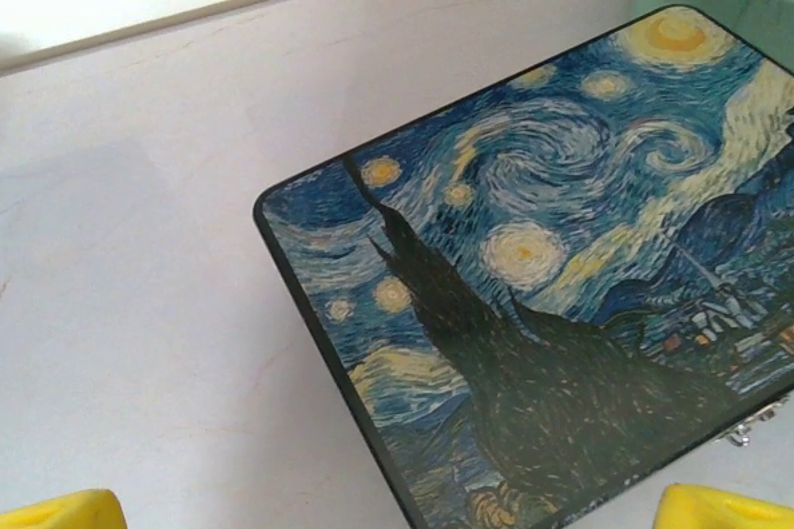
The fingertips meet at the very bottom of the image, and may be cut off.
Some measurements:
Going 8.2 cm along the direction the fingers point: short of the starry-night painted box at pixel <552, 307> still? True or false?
true
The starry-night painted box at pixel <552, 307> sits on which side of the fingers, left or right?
That's right.
